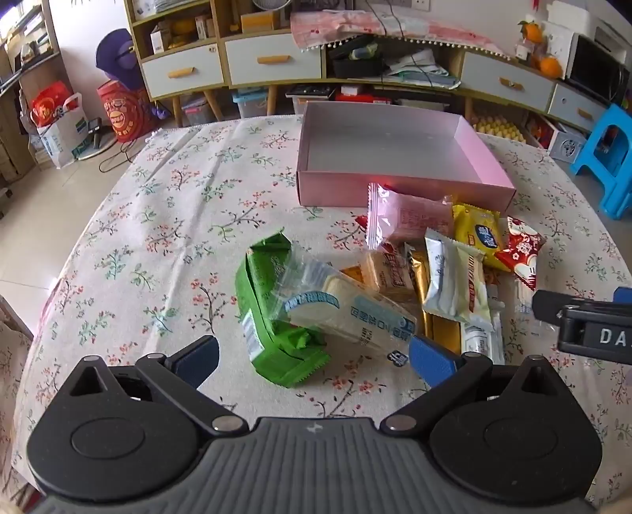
How far is the green packet from me, looking through this camera (mm)? No need to be exact. Format: JSON
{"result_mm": 179}
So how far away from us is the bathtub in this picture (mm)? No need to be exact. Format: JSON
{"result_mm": null}
